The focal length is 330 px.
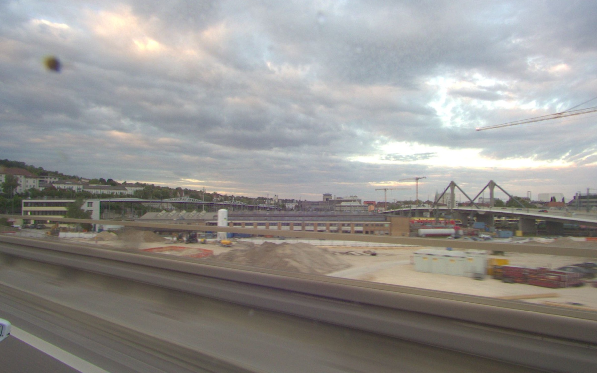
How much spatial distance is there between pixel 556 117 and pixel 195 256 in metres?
84.9

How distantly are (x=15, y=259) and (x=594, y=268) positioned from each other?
67143 millimetres

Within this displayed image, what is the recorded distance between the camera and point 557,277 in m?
40.7

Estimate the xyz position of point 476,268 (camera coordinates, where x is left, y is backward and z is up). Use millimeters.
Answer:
(-25483, -46363, -11271)

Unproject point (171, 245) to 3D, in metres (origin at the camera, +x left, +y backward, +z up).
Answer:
(29.23, -74.58, -13.09)

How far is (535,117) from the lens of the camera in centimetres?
7928

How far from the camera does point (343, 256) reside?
229ft

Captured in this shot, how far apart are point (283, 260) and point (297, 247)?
5717mm

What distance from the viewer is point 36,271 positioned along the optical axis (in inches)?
235

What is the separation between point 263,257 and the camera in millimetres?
48253

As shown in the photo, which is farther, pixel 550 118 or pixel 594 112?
pixel 550 118

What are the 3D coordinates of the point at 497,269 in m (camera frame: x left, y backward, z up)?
(-27.98, -45.47, -11.16)

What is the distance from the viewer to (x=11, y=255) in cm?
659

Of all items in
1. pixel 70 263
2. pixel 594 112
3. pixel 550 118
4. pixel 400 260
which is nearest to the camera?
pixel 70 263

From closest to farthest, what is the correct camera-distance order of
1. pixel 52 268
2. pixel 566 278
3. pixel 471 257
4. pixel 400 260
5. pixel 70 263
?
1. pixel 70 263
2. pixel 52 268
3. pixel 566 278
4. pixel 471 257
5. pixel 400 260

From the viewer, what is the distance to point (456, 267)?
4786 centimetres

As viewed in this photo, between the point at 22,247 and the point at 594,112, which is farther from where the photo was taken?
the point at 594,112

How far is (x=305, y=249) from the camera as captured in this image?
52137 millimetres

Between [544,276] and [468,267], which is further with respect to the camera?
[468,267]

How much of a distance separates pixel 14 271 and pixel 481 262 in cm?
5161

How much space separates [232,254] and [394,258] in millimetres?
34633

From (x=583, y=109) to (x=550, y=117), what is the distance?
6.68 metres

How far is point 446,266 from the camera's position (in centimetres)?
4854
